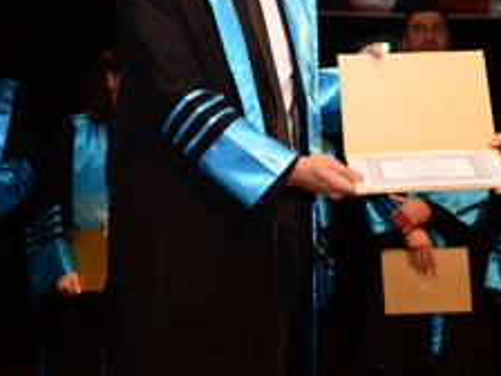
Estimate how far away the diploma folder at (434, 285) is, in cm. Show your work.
Edges: (382, 281), (471, 281)
Actual size ~ 32.4 cm
Size in the image = 471 - 382 = 89 px
Focal length ~ 1230 px
Distance = focal length * actual size / size in the image = 1230 * 32.4 / 89 = 447.8 cm
